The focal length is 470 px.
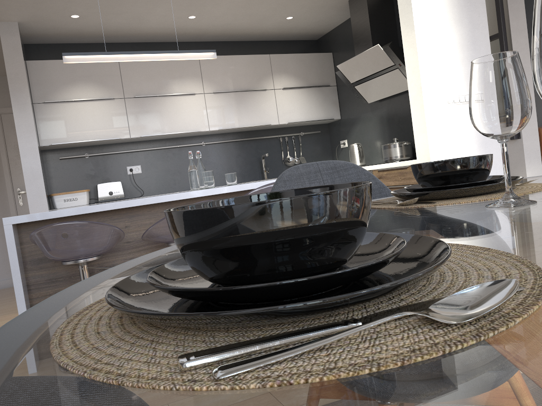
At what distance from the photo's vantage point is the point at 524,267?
0.33 meters

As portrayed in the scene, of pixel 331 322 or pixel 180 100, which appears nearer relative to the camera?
pixel 331 322

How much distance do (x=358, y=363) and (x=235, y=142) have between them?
210 inches

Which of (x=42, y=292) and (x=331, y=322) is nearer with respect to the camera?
(x=331, y=322)

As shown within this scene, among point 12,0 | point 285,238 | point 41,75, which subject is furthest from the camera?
point 41,75

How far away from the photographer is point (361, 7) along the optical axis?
4.48m

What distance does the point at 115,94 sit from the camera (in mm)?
4634

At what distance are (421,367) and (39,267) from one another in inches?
112

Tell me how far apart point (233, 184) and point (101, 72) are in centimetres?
237

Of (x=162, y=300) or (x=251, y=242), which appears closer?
(x=251, y=242)

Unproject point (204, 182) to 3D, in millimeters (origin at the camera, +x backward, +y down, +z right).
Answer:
(-3144, -140, -445)

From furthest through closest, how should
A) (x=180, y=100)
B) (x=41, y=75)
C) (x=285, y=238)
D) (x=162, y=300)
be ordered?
1. (x=180, y=100)
2. (x=41, y=75)
3. (x=162, y=300)
4. (x=285, y=238)

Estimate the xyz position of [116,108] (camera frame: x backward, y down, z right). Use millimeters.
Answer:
(-4639, -934, -1530)

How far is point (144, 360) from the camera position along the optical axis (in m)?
0.25

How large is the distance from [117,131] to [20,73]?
0.97 m

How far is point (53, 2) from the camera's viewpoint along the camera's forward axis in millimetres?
3777

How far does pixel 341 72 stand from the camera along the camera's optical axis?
16.0ft

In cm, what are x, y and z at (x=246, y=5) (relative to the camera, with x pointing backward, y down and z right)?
(-441, -186, -23)

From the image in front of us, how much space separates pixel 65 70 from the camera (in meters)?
4.46

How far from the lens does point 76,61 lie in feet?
9.65

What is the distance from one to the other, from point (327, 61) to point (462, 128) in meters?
2.37

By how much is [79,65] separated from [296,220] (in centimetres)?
479

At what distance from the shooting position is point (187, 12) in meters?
4.38
